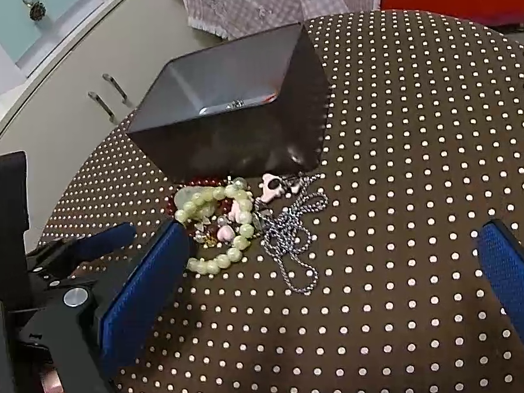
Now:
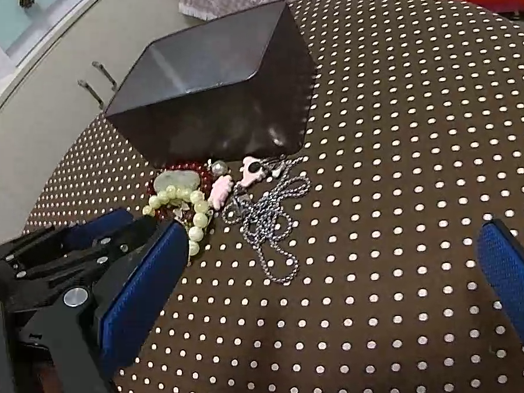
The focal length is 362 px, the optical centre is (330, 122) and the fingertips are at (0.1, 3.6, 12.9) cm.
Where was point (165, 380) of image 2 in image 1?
[188, 386]
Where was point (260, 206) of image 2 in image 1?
[280, 220]
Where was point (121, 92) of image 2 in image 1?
[141, 110]
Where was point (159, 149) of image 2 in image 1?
[178, 165]
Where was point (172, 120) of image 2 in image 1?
[192, 138]
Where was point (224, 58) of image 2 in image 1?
[242, 79]
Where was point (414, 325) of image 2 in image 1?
[427, 330]
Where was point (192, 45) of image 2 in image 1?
[210, 66]
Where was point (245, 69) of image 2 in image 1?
[264, 91]
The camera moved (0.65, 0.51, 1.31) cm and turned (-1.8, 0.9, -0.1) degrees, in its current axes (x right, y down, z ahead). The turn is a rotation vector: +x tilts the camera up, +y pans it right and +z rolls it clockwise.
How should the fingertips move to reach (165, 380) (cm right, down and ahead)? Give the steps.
In image 1: (188, 386)
Lens distortion: too large to triangulate
Depth by eye: about 14.8 cm
Right of the camera: about -9.3 cm
Down from the camera: about 14.5 cm
Offset = (right, down, depth) - fingertips = (-9.3, 14.5, 14.8) - (0.1, 3.6, 12.9) = (-9.4, 10.9, 1.9) cm
Between the fingers? no
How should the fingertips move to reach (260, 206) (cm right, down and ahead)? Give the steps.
In image 1: (280, 220)
Lens distortion: too large to triangulate
Depth by eye: about 21.7 cm
Right of the camera: about -4.4 cm
Down from the camera: about 5.2 cm
Offset = (right, down, depth) - fingertips = (-4.4, 5.2, 21.7) - (0.1, 3.6, 12.9) = (-4.5, 1.6, 8.8) cm
Between the fingers? no
